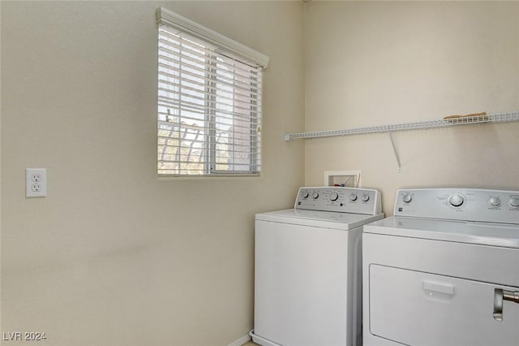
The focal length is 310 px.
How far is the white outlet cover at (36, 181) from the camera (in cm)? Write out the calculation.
Opposite edges: (36, 168), (36, 197)
Physical size ≈ 11.2 cm
Apparent size = 197 - 168 = 29 px
Distance from the camera = focal length * physical size / apparent size = 310 * 11.2 / 29 = 119.7 cm
